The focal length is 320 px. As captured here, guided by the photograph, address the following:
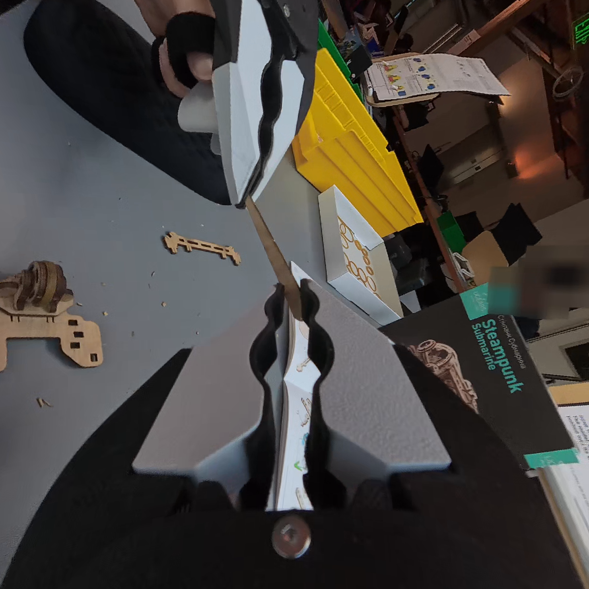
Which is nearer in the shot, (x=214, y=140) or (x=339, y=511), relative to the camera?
(x=339, y=511)

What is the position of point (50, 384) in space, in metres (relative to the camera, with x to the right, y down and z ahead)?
(-0.115, 0.043, 0.150)

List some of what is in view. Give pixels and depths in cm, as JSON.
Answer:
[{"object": "stick", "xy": [270, 244], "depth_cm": 16.7}, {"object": "dark model box", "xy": [492, 377], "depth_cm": 33.2}, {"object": "white box", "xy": [360, 257], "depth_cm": 58.0}, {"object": "slotted wooden strip", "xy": [202, 248], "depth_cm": 26.8}]

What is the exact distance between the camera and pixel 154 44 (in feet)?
0.74

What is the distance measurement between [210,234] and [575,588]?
0.939 feet

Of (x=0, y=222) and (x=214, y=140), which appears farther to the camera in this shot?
(x=214, y=140)

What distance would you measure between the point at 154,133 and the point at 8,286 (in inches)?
6.66

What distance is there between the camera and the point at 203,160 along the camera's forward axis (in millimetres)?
293

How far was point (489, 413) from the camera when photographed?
12.58 inches

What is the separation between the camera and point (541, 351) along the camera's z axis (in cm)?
408.5

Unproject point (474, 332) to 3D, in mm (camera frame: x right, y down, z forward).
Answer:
(209, 46, 367)

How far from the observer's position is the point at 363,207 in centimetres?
59.5

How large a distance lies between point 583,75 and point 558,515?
6484 mm

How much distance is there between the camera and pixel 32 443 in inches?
5.35

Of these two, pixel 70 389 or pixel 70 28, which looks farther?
pixel 70 28

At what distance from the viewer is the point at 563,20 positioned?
4581 millimetres

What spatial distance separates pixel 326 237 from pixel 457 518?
17.08 inches

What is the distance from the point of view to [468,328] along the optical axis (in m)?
0.37
